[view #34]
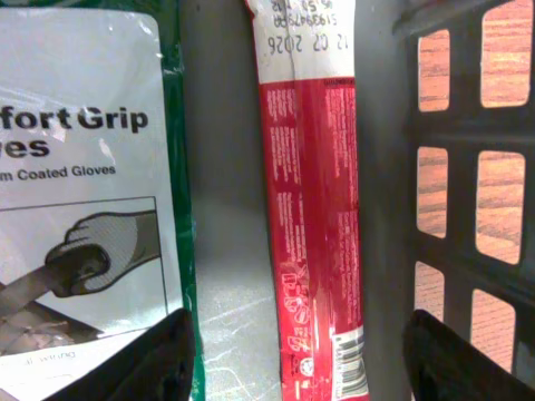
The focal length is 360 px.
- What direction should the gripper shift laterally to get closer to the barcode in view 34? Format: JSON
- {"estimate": "right"}
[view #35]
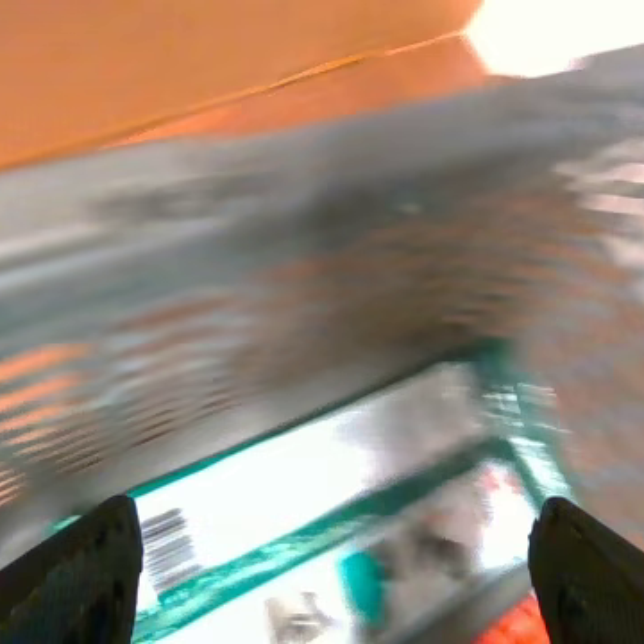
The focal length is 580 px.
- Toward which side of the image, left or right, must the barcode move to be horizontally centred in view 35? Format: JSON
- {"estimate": "right"}
